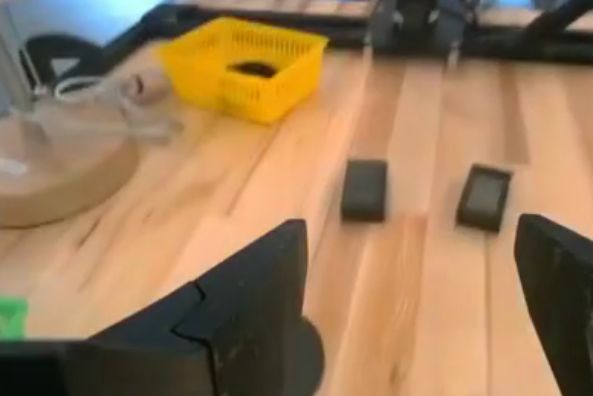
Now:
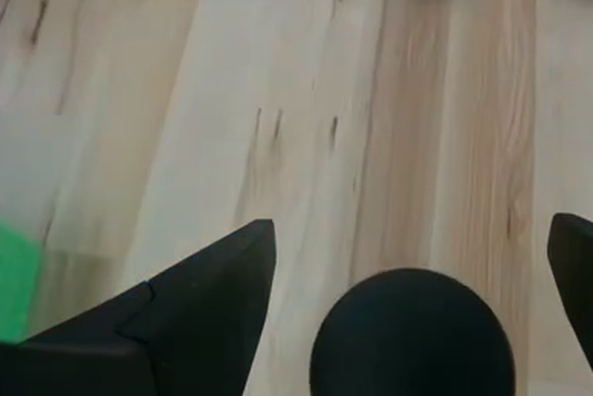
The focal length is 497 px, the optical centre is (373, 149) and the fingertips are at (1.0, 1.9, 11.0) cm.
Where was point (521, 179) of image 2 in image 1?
[407, 343]
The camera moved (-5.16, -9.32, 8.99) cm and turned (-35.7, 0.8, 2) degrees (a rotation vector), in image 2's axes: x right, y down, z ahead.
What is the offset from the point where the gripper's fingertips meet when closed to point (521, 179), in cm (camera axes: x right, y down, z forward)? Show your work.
Same point in image 1: (407, 343)
Lens distortion: small
Corrected for the turn = (407, 343) rotated by (35.7, -0.8, -2) degrees = (400, 20)
Shift in y = 20 − 179 = -159 px
Pixels from centre = 20 − 149 = -129 px
Depth = (focal length × move down − pixels from centre × move ahead) ÷ shift = (497 × (-9.32) − (-129) × 8.99) ÷ (-159) = (-4632.04 − (-1159.71)) ÷ (-159) = -3472.33 ÷ (-159) = 21.8 cm
Right of the camera = (x − centre x) × depth ÷ focal length = (521 − 373) × 21.8 ÷ 497 = 6.5 cm
Down from the camera = (y − centre y) × depth ÷ focal length = (179 − 149) × 21.8 ÷ 497 = 1.3 cm
Offset = (right, down, depth) − fingertips = (6.5, 1.3, 21.8) − (1.0, 1.9, 11.0) = (5.5, -0.6, 10.8) cm
Between the fingers? no
